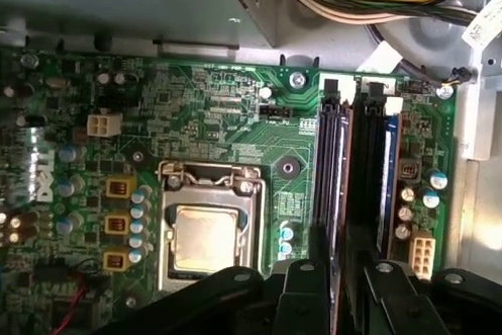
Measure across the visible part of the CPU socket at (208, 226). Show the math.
Physical size ≈ 5.0 cm
Endpoints: (161, 226), (263, 226)
Apparent size = 263 − 161 = 102 px
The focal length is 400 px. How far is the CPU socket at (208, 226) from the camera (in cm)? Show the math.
Distance from the camera = focal length × physical size ÷ apparent size = 400 × 5.0 ÷ 102 = 19.6 cm
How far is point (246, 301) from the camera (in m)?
0.10
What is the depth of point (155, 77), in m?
0.20
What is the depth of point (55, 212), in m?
0.20
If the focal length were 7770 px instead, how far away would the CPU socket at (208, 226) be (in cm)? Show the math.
Distance from the camera = focal length × physical size ÷ apparent size = 7770 × 5.0 ÷ 102 = 380.9 cm
